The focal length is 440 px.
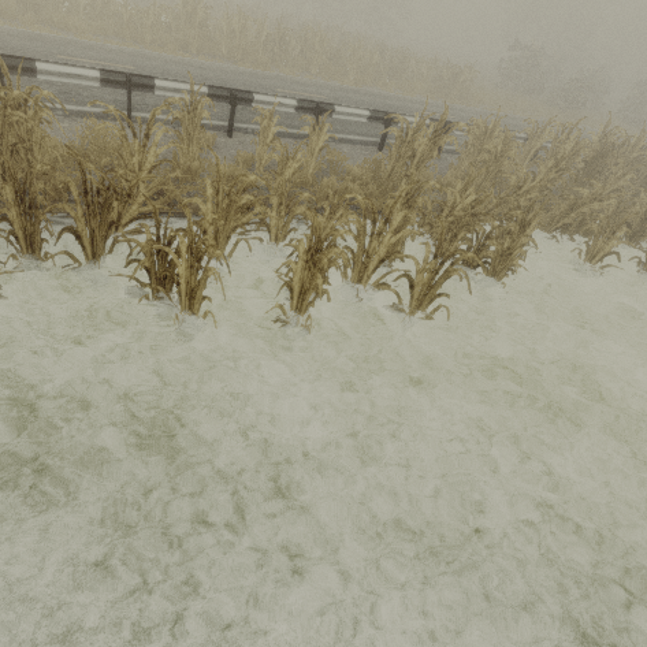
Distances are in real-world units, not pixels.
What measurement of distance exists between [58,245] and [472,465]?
18.8 ft

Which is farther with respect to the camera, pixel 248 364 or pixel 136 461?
pixel 248 364

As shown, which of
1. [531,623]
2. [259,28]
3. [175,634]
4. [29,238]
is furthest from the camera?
[259,28]

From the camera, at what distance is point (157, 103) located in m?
9.16

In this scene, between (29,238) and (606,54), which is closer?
(29,238)

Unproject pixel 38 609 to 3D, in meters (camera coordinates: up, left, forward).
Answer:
(-1.89, 1.90, 2.97)

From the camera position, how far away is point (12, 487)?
3.49 m

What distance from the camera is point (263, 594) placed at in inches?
134

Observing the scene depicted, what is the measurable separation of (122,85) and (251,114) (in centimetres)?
324

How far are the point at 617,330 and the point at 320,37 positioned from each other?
17.1 meters

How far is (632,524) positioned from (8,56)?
35.6 feet

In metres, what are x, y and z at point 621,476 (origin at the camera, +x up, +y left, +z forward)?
(-1.76, -3.45, 5.35)

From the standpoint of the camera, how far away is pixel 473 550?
13.6 ft

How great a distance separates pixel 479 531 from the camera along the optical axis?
4.30 meters

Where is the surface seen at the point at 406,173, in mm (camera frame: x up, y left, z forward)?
(2944, -1603, 8405)

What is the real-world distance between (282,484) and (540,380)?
4.22 meters

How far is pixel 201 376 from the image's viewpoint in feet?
16.0

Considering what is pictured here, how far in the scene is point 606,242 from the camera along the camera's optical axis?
8.68m

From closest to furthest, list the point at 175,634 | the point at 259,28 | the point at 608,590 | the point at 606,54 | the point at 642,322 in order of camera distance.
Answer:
the point at 175,634 < the point at 608,590 < the point at 642,322 < the point at 259,28 < the point at 606,54

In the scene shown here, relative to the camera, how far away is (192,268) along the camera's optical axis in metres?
4.47

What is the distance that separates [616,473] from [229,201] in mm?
5682

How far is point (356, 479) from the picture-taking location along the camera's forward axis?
172 inches
